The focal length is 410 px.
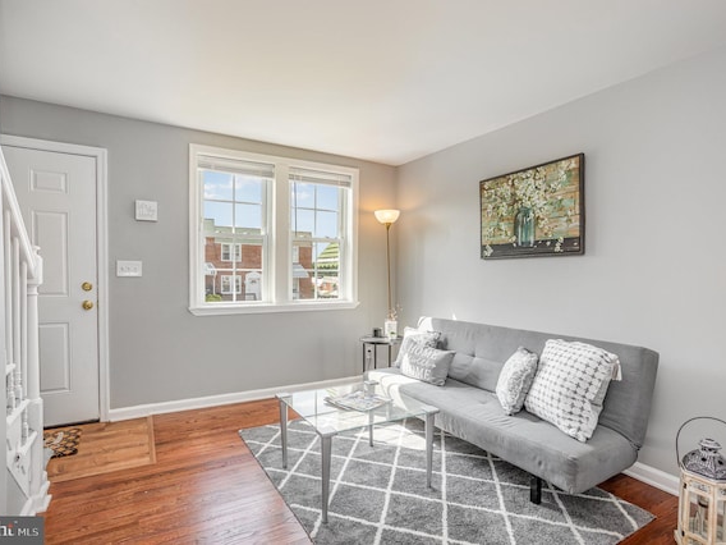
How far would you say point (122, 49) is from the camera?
7.19 feet

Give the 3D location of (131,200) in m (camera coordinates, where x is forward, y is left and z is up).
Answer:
(3.22, 1.82, 0.57)

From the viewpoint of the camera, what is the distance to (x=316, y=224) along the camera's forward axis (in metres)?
4.11

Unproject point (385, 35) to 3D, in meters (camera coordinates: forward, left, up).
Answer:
(2.06, -0.11, 1.19)

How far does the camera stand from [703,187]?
2.15 metres

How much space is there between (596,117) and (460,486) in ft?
7.90

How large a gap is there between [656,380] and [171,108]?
362 cm

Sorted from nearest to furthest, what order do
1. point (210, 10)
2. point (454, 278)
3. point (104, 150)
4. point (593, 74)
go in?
point (210, 10), point (593, 74), point (104, 150), point (454, 278)

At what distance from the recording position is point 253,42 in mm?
2133

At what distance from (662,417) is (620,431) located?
37 centimetres

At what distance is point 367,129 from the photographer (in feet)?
11.1

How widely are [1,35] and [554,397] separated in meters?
3.40

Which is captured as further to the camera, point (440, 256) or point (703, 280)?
point (440, 256)

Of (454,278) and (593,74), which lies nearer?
(593,74)

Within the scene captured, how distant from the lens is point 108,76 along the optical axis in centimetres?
250

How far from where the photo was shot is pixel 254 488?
2232mm

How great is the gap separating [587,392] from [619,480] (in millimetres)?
714

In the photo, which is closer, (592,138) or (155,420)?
(592,138)

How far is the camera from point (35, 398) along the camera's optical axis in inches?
82.3

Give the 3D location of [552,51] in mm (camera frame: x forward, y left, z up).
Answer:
(2186, -1015, 1179)

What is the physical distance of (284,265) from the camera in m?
3.87

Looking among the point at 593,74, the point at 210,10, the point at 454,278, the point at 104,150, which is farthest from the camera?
the point at 454,278

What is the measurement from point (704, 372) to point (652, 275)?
0.56 meters
